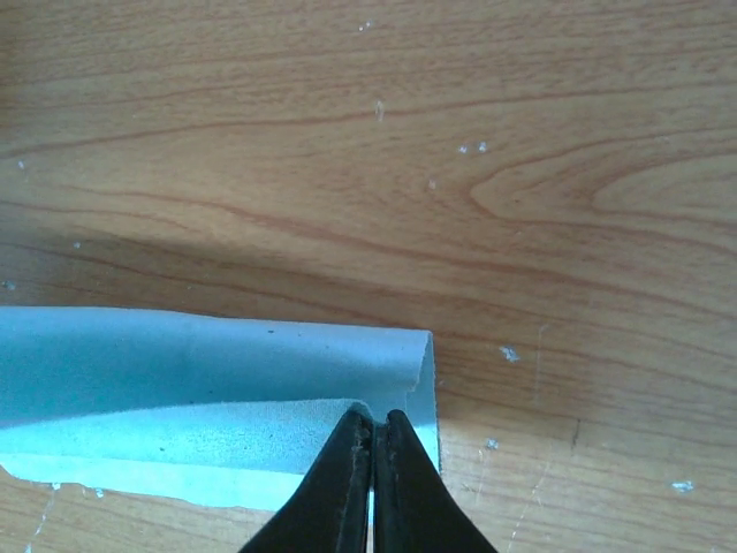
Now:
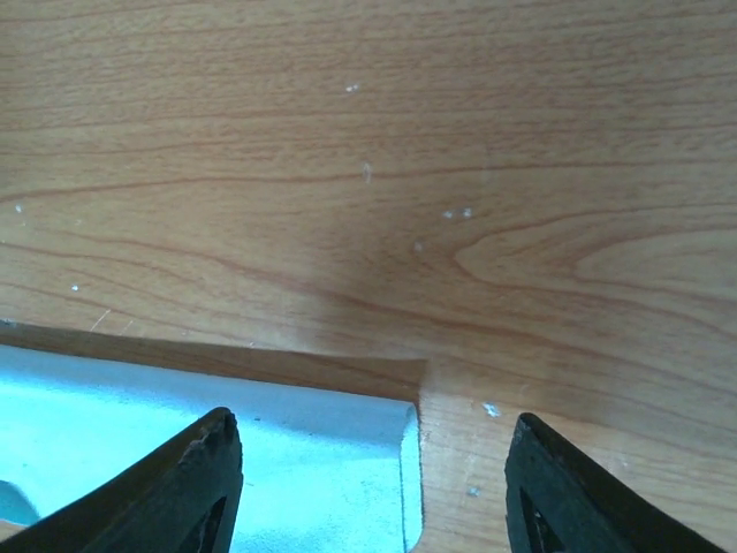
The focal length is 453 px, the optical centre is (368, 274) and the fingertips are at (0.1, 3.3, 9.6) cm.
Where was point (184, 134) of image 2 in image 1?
[194, 79]
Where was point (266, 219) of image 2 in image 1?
[276, 163]
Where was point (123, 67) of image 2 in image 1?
[133, 14]
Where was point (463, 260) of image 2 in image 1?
[479, 197]
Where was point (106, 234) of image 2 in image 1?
[111, 187]
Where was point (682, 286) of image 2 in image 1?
[703, 213]
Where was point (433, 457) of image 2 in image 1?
[449, 408]
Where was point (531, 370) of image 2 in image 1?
[550, 309]
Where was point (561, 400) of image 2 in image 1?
[582, 339]
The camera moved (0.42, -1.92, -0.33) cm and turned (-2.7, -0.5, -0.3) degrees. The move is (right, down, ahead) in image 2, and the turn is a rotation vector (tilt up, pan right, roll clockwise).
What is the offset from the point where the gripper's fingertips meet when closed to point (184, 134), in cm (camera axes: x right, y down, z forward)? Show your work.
Match in image 1: (194, 79)
Lens distortion: small
Without the rotation = (194, 79) rotated by (2.7, 0.5, 0.3) degrees = (196, 53)
Shift in y = 53 - 134 = -81 px
Pixels from centre = 53 - 274 = -221 px
Depth = (focal length * move down - pixels from centre * move ahead) / shift = (453 * (-1.92) - (-221) * (-0.33)) / (-81) = (-869.76 - 72.93) / (-81) = -942.69 / (-81) = 11.6 cm
Right of the camera = (x - centre x) * depth / focal length = (184 - 368) * 11.6 / 453 = -4.7 cm
Down from the camera = (y - centre y) * depth / focal length = (134 - 274) * 11.6 / 453 = -3.6 cm
Offset = (right, down, depth) - fingertips = (-4.7, -3.6, 11.6) - (0.1, 3.3, 9.6) = (-4.8, -6.9, 2.0) cm
If I closed now, would that point be between the fingertips? no
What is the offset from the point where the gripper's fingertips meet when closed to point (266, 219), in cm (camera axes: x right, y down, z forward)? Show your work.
Match in image 1: (276, 163)
Lens distortion: small
Without the rotation = (276, 163) rotated by (2.7, 0.5, 0.3) degrees = (280, 140)
Shift in y = 140 - 219 = -79 px
Pixels from centre = 140 - 274 = -134 px
Depth = (focal length * move down - pixels from centre * move ahead) / shift = (453 * (-1.92) - (-134) * (-0.33)) / (-79) = (-869.76 - 44.22) / (-79) = -913.98 / (-79) = 11.6 cm
Right of the camera = (x - centre x) * depth / focal length = (266 - 368) * 11.6 / 453 = -2.6 cm
Down from the camera = (y - centre y) * depth / focal length = (219 - 274) * 11.6 / 453 = -1.4 cm
Offset = (right, down, depth) - fingertips = (-2.6, -1.4, 11.6) - (0.1, 3.3, 9.6) = (-2.7, -4.7, 2.0) cm
If I closed now, would that point be between the fingertips? no
